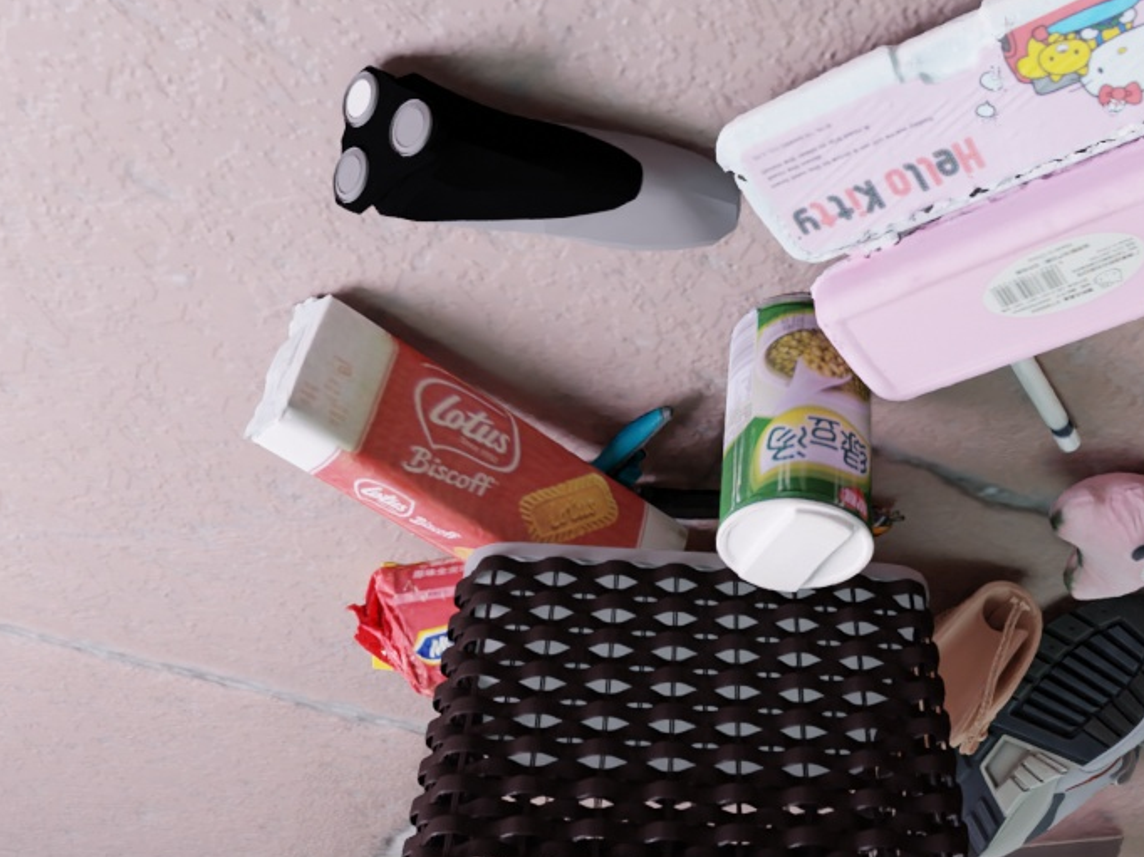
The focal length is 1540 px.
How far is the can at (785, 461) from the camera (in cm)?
68.9
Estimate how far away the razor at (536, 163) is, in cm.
60.6
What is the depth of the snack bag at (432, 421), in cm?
74.1
